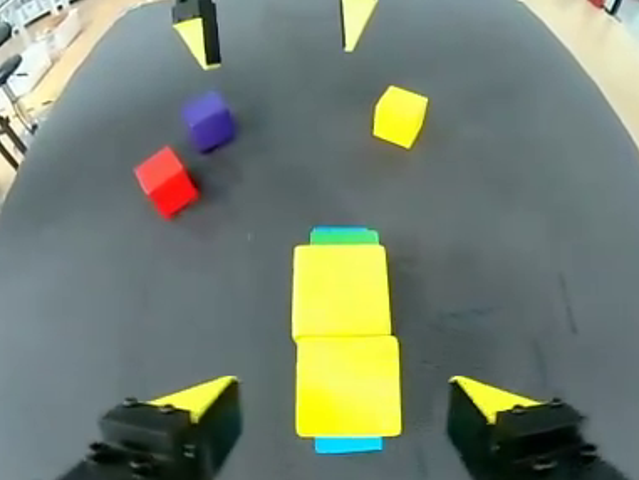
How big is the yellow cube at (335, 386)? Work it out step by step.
True size ≈ 3.0 cm
Edges: (297, 386), (400, 386)
Size in the image = 400 - 297 = 103 px
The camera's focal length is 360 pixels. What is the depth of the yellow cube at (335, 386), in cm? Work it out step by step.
Distance = focal length * true size / size in the image = 360 * 3.0 / 103 = 10.5 cm
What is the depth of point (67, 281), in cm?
19.7
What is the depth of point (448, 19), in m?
0.369
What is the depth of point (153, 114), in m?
0.270
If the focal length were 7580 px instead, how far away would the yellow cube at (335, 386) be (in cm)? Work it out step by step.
Distance = focal length * true size / size in the image = 7580 * 3.0 / 103 = 220.8 cm
